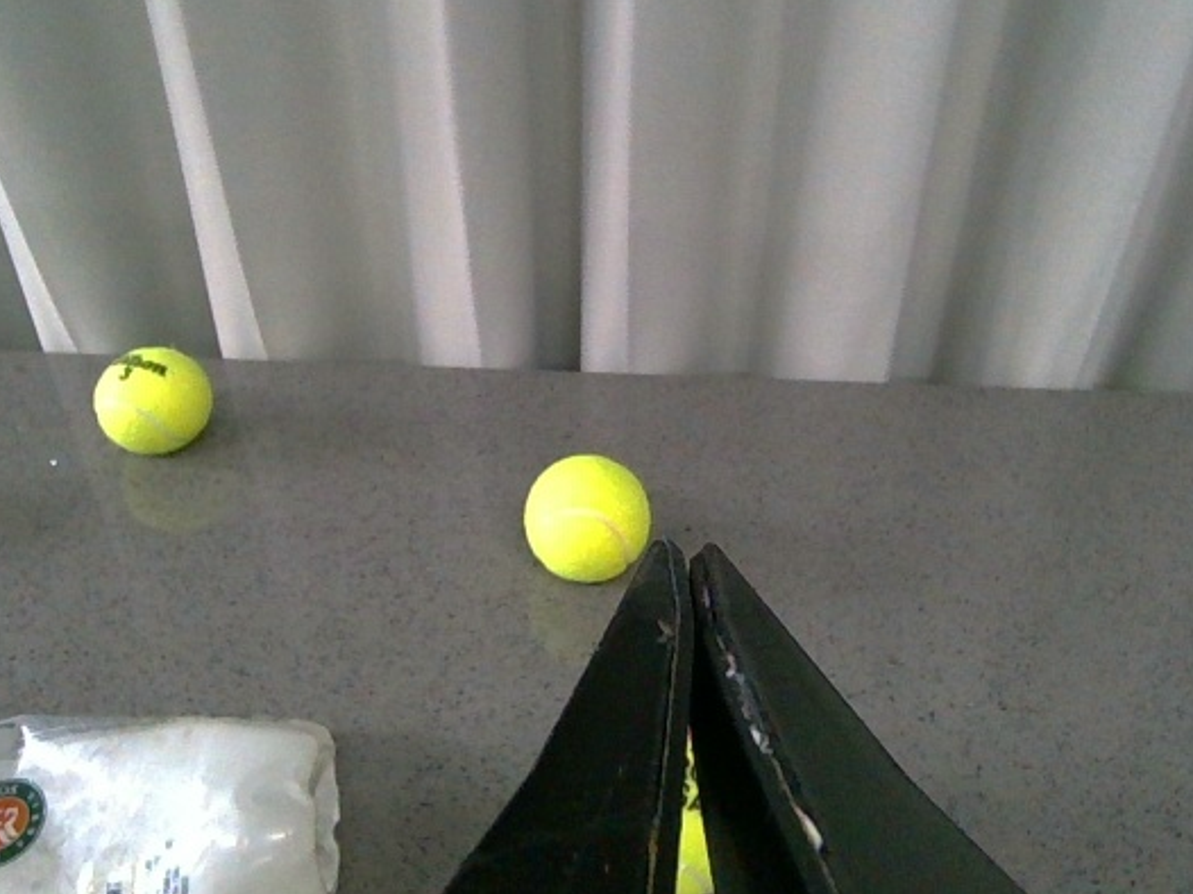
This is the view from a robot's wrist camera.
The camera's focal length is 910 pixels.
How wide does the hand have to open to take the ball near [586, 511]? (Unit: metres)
0.067 m
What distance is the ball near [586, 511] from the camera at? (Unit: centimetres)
46.8 cm
